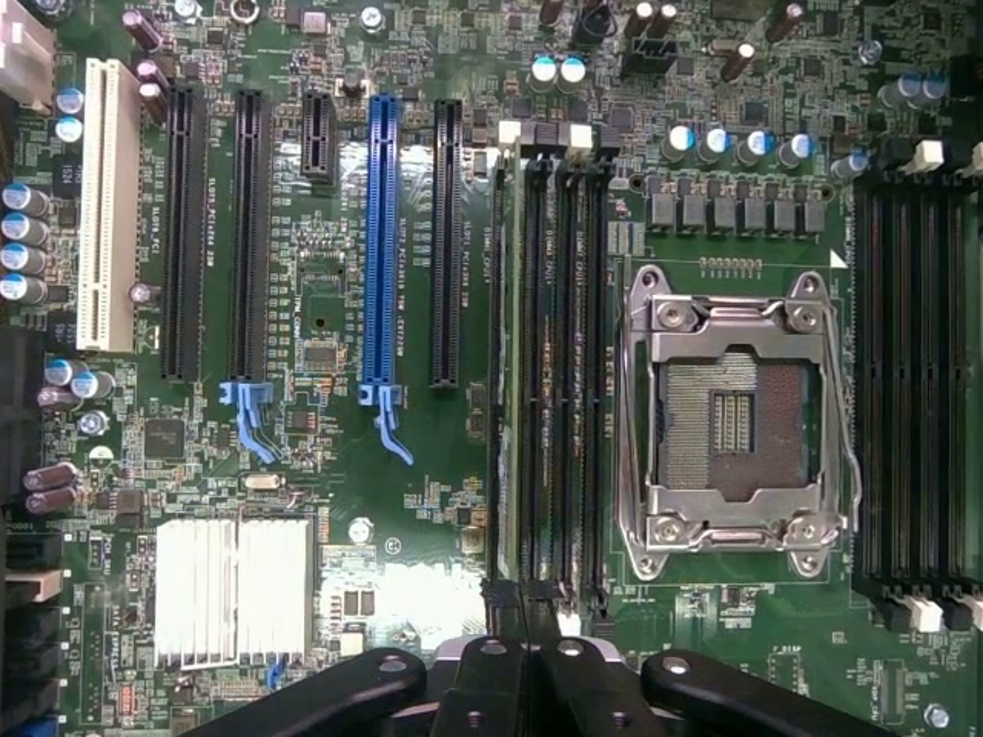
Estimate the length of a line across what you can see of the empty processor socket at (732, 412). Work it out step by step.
Real size ≈ 8.3 cm
Edges: (730, 550), (734, 298)
Apparent size = √((734 - 730)² + (550 - 298)²) = 252 px
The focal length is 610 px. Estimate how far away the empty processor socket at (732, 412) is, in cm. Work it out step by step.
Depth = focal length × real size / apparent size = 610 × 8.3 / 252 = 20.1 cm
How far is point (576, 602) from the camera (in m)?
0.193
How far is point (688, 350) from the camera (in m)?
0.195
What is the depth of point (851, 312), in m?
0.209
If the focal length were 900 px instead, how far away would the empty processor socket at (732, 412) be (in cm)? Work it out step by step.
Depth = focal length × real size / apparent size = 900 × 8.3 / 252 = 29.6 cm
